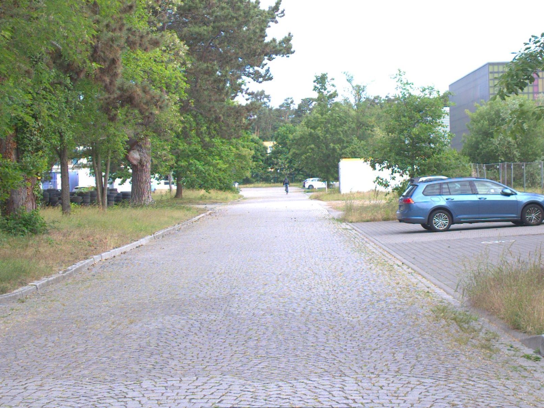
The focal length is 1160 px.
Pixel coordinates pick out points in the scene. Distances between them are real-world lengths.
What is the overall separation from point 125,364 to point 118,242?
18.3 metres

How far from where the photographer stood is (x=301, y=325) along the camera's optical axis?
1224cm

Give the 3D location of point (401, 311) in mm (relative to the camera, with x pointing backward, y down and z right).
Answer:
(-13648, 1254, 1513)

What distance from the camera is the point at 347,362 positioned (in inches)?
385

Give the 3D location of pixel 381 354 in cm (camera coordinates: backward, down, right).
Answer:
(-1020, 131, 96)

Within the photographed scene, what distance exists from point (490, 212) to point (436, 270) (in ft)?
42.1

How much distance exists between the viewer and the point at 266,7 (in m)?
54.5

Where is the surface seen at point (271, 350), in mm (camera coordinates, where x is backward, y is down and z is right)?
(-10478, 1307, -8)

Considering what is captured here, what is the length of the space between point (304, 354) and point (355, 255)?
1390 cm

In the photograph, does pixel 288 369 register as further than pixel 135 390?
Yes

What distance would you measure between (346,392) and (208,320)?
4.49m

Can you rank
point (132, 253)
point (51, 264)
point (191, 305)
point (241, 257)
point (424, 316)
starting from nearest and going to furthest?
1. point (424, 316)
2. point (191, 305)
3. point (51, 264)
4. point (241, 257)
5. point (132, 253)

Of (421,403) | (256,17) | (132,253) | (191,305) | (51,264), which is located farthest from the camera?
(256,17)

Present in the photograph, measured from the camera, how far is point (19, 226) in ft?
86.3

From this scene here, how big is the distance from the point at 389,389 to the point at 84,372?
2565 mm

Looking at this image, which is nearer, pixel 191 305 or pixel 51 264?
pixel 191 305

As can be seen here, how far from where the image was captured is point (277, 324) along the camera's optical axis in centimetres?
1217

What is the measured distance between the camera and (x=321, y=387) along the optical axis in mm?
8443

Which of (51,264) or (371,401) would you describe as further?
(51,264)

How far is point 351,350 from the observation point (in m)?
10.5

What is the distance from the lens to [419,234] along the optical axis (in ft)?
105

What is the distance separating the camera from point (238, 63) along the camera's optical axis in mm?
49672

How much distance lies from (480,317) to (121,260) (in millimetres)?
12277
